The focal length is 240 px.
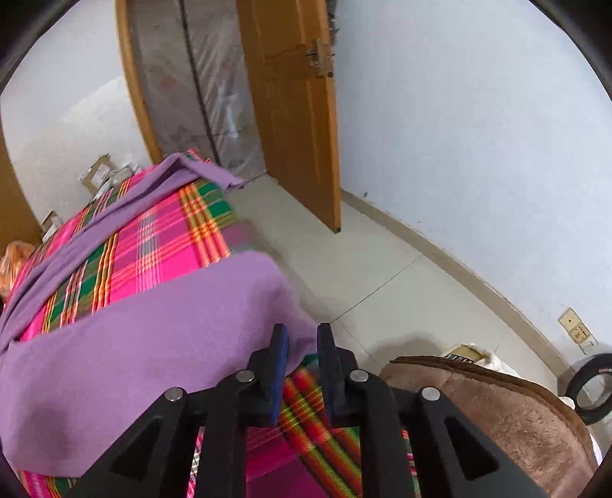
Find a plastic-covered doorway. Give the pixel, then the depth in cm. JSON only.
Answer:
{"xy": [199, 84], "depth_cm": 116.7}

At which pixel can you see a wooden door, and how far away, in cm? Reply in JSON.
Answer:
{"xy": [290, 114], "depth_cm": 108.5}

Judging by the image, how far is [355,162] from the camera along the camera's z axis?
4.085ft

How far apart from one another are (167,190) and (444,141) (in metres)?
0.948

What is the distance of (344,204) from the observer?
148.4 centimetres

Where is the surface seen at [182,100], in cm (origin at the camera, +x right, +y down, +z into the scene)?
(-85.7, -118.7, 117.5)

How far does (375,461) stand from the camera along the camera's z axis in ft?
0.137

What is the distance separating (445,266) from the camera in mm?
1001

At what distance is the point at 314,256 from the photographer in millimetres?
1207

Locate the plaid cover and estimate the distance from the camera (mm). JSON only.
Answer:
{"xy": [165, 245], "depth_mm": 229}

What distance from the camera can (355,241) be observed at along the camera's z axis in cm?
123.2

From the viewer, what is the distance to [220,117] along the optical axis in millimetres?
1427

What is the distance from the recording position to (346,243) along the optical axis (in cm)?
123.3

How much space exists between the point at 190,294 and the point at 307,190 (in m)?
1.304

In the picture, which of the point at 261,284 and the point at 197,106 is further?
the point at 197,106

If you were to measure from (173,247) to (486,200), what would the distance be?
0.981 meters

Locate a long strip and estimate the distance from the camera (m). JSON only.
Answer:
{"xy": [114, 214], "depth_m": 0.298}

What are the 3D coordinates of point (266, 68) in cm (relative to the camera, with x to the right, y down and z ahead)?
(-22.1, -120.0, 101.4)

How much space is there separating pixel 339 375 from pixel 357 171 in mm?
1382

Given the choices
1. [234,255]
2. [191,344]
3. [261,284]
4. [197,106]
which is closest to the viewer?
[191,344]

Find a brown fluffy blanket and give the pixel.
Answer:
[497,413]

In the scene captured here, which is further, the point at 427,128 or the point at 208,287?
the point at 427,128

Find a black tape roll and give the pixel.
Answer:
(589, 387)
